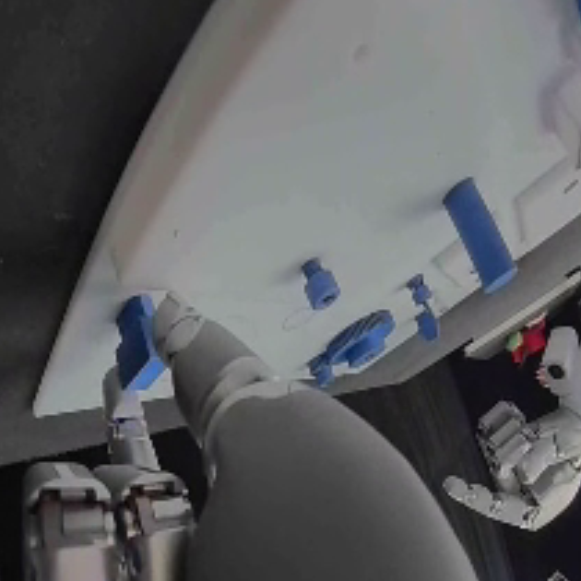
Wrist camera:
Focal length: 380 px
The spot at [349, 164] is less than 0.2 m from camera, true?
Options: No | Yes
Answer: Yes
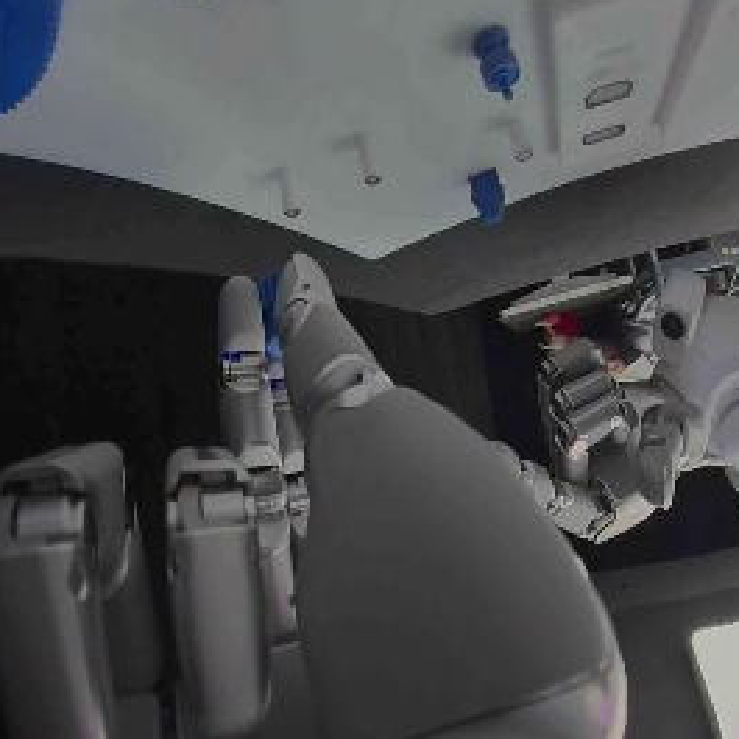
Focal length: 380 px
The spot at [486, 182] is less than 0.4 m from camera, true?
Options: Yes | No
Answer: Yes
